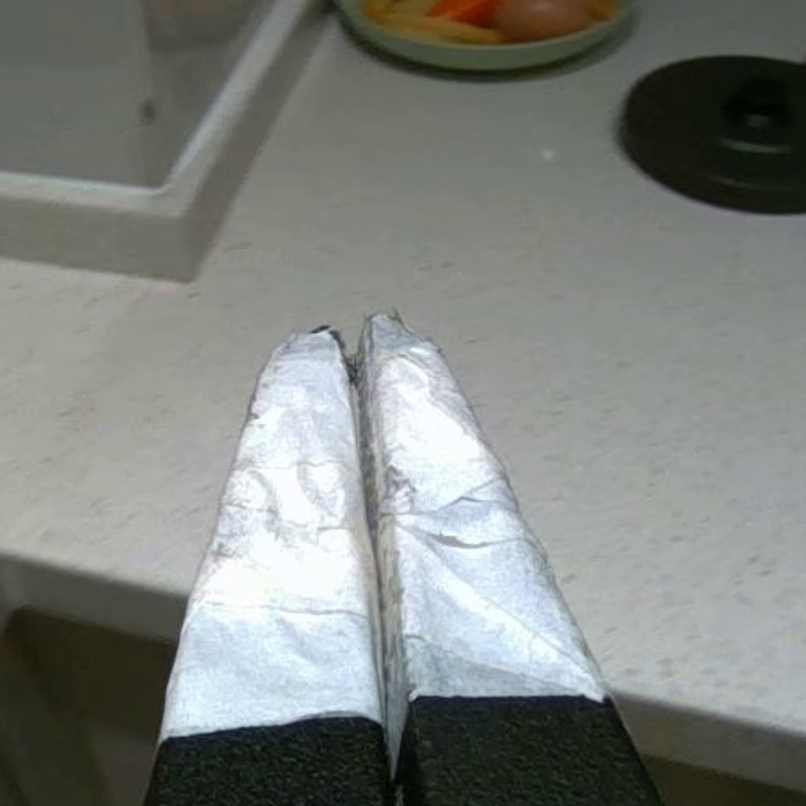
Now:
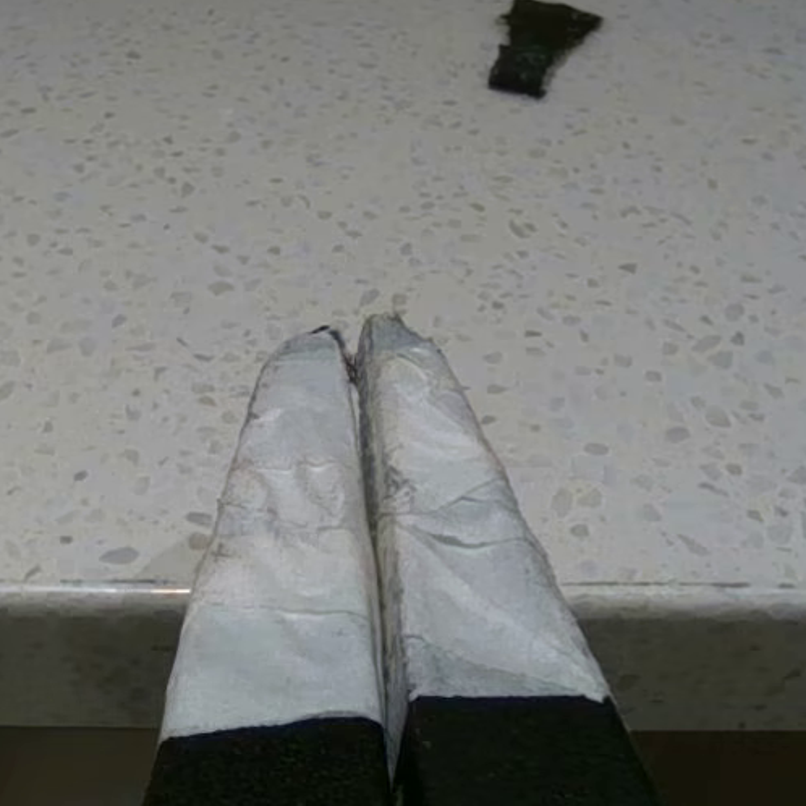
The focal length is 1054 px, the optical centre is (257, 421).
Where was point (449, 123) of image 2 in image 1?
[805, 450]
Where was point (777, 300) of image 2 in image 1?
out of view
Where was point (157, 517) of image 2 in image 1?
[642, 652]
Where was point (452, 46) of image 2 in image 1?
out of view
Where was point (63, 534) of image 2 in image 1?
[600, 652]
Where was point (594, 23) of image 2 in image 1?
out of view
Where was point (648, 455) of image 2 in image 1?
out of view
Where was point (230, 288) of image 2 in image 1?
[678, 535]
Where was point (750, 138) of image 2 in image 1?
out of view
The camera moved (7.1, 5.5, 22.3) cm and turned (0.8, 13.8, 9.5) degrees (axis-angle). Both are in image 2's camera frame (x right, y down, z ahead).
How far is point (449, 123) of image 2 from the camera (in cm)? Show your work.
Same point in image 1: (805, 450)
Lens distortion: small
Corrected for the turn = (805, 450) rotated by (-0.8, -13.8, -9.5) degrees = (513, 398)
Shift in y = 398 - 123 = 275 px
Pixels from centre = 398 - 421 = -23 px
Depth = (focal length * move down - pixels from centre * move ahead) / shift = (1054 * 5.5 - (-23) * 22.3) / 275 = (5797 - (-512.9)) / 275 = 6309.9 / 275 = 22.9 cm
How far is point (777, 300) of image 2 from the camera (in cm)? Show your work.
Same point in image 1: out of view, so can't triangulate
Depth ~ 19.5 cm
